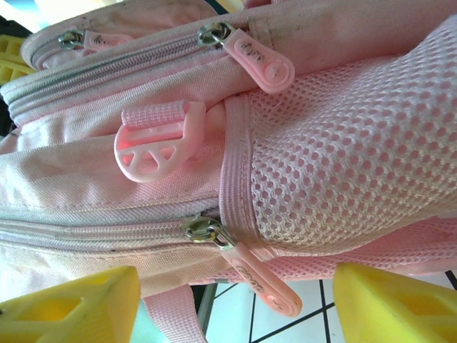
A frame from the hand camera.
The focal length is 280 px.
the bag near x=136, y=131 horizontal side vs hand: Left.
the bag distance from viewpoint: 109 millimetres.
